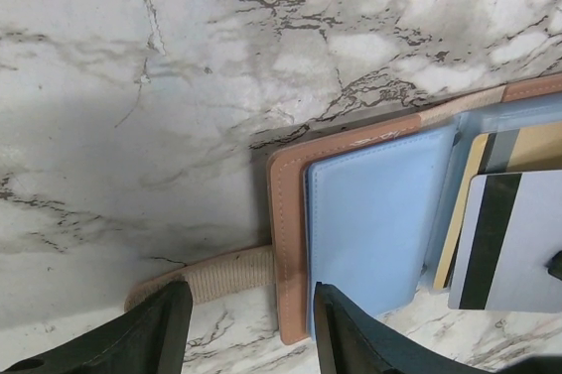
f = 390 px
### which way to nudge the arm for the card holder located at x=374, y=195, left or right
right

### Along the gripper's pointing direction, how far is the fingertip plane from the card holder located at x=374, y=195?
about 2.4cm

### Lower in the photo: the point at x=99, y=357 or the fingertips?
the point at x=99, y=357

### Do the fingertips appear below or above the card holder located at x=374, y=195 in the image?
below

